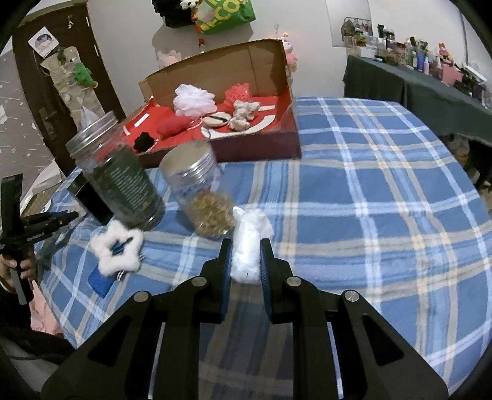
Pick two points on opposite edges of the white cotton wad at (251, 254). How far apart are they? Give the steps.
Real span ≈ 4.7 cm
Opposite edges: (250, 284), (253, 208)
Span in the image = √((253 − 250)² + (284 − 208)²) = 76 px
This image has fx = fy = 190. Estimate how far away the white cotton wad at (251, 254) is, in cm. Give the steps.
Depth = focal length × real span ÷ span in the image = 190 × 4.7 ÷ 76 = 11.8 cm
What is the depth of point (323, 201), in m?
0.165
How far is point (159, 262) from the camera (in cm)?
15.7
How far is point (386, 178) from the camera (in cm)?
16.5
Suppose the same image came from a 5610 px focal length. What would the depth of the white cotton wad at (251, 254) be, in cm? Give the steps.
Depth = focal length × real span ÷ span in the image = 5610 × 4.7 ÷ 76 = 346.9 cm
